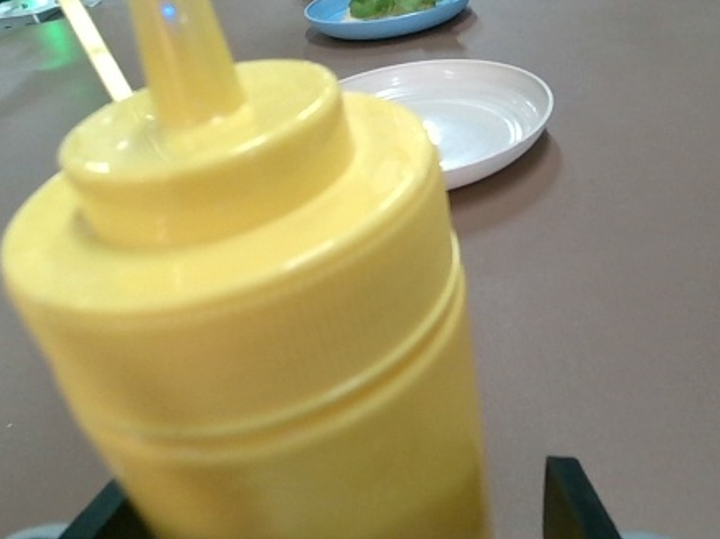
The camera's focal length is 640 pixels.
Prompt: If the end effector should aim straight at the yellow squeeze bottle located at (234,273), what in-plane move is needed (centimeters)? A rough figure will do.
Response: left: 1; up: 7

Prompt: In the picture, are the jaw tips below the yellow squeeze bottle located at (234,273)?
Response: yes

